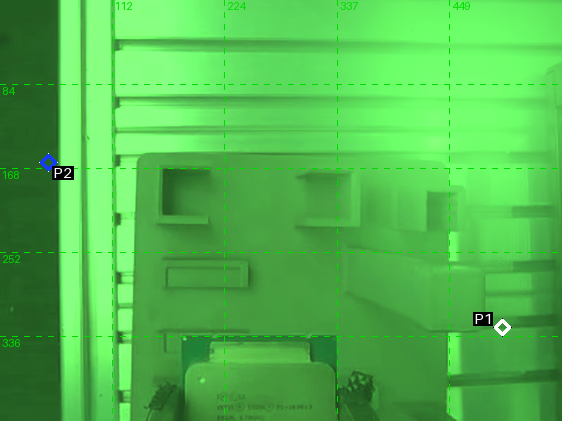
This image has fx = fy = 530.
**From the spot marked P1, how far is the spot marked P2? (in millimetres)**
Looks like 994 mm.

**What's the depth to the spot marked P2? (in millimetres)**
Depth: 1115 mm.

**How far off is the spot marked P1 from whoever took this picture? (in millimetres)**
Somewhere near 401 mm.

